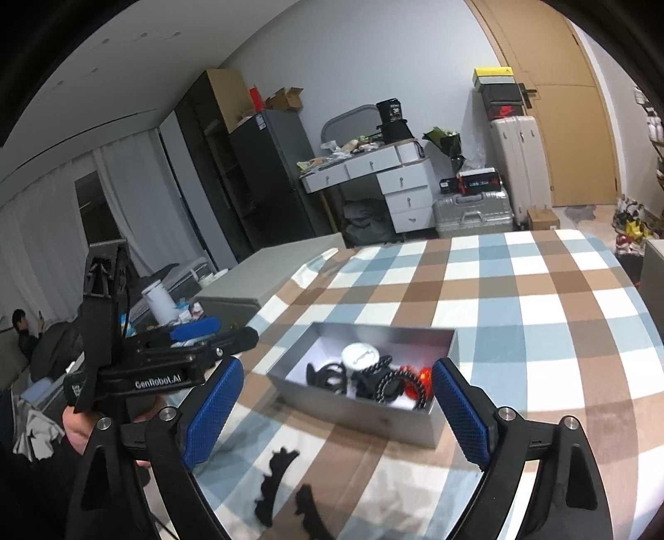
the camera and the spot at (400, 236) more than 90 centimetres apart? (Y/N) Y
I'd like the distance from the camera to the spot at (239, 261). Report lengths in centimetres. 293.6 centimetres
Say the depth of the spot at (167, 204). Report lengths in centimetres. 271.8 centimetres
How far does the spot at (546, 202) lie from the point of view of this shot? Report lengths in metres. 1.122 metres
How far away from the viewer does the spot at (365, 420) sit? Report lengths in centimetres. 20.7 centimetres
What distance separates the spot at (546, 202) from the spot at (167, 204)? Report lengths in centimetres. 394.9 centimetres
